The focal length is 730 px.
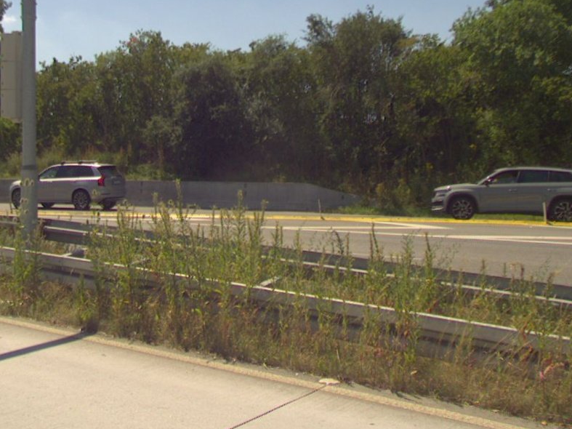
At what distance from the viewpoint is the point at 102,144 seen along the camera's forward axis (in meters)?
34.2

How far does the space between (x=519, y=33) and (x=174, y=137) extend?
1391 cm

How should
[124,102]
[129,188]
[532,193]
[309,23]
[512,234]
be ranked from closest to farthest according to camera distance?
[512,234] < [532,193] < [129,188] < [309,23] < [124,102]

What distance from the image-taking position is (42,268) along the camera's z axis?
7.94 meters

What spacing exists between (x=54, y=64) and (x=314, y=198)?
15.5 meters

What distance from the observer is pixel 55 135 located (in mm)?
35371

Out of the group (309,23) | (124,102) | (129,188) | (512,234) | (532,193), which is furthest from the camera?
(124,102)

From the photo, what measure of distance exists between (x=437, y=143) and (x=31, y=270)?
1026 inches

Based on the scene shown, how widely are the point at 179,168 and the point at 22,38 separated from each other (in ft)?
73.5

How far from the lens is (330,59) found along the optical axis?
3149 centimetres

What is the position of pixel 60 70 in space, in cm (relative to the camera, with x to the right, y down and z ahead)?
(-1147, -710, 3545)

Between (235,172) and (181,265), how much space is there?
24.0 metres

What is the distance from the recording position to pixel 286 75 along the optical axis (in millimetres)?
32235

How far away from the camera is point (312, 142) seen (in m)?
31.7

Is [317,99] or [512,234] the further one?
[317,99]

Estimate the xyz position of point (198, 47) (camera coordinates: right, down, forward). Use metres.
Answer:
(-4.13, -7.62, 33.59)

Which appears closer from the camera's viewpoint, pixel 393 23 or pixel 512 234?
pixel 512 234

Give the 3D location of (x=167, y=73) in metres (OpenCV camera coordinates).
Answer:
(-5.63, -6.54, 33.82)

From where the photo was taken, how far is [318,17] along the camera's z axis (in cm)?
2951

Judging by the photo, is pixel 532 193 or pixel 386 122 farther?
pixel 386 122

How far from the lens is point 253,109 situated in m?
31.5

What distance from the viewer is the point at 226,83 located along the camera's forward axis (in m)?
31.3

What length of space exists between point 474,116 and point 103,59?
56.7 ft
